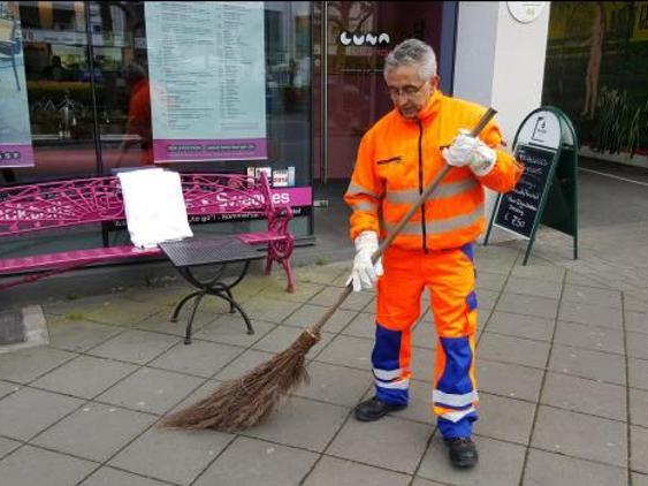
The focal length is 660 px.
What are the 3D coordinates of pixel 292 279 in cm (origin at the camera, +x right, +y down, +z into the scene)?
(-24, 28, 511)

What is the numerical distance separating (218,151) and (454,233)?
3.19 metres

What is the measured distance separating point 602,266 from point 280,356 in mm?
3684

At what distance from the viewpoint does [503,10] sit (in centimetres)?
566

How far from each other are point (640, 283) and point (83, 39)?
468 centimetres

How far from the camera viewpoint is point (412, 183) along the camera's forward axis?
9.10 feet

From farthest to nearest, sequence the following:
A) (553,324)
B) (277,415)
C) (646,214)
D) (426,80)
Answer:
(646,214)
(553,324)
(277,415)
(426,80)

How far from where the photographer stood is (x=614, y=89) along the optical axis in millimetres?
11933

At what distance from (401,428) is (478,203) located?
43.5 inches

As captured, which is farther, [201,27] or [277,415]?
[201,27]

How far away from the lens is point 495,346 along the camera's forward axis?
13.2ft

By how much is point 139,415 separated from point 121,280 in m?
1.99

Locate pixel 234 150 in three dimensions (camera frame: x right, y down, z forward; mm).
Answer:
(-750, -775, 5575)

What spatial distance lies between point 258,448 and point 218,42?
3521mm

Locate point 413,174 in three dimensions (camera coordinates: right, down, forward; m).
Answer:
(0.37, -0.29, 2.76)

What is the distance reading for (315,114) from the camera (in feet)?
28.2

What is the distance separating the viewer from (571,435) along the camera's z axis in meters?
3.01

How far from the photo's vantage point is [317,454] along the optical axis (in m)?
2.88

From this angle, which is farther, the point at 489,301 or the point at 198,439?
the point at 489,301

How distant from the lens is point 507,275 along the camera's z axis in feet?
17.6

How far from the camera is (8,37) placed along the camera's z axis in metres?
4.75

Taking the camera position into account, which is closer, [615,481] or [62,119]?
[615,481]

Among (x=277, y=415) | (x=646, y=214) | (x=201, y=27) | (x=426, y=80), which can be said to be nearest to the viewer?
(x=426, y=80)
